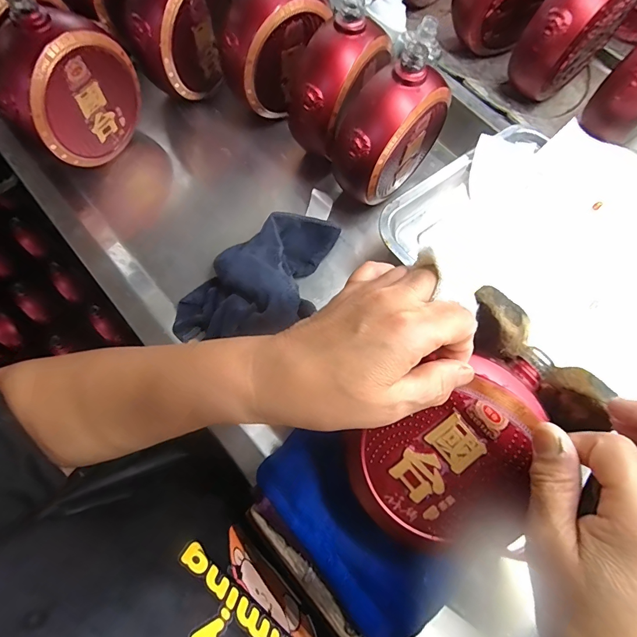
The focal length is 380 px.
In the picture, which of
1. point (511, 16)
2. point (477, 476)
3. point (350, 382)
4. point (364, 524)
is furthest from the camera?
point (511, 16)

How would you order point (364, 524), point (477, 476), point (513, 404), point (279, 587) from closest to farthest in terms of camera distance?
point (513, 404), point (477, 476), point (364, 524), point (279, 587)

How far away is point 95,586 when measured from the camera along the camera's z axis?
187 mm

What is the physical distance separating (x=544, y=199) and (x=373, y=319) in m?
0.340

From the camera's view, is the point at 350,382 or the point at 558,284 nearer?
the point at 350,382

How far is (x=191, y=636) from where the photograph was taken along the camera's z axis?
20.0 centimetres

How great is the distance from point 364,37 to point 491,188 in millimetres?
200

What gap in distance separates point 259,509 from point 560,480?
0.662 feet

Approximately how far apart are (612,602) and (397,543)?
14.3 centimetres

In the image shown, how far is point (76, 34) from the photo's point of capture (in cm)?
35.0

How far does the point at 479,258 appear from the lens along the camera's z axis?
39.7cm

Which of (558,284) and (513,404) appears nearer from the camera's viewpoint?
(513,404)

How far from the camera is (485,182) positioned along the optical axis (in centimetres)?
40.7

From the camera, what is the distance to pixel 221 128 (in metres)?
0.550

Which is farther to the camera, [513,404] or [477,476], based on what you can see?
[477,476]

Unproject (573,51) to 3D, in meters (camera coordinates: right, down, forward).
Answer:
(0.284, -0.297, 0.418)

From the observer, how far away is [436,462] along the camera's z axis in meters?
0.243

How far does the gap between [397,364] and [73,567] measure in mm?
193

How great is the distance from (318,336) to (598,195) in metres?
0.403

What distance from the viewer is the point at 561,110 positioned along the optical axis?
1.640 ft

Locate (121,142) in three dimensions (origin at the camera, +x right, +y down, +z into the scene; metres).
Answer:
(-0.235, -0.210, 0.449)

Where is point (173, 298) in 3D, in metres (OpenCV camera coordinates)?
(-0.150, -0.020, 0.389)

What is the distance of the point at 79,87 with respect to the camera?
369 millimetres
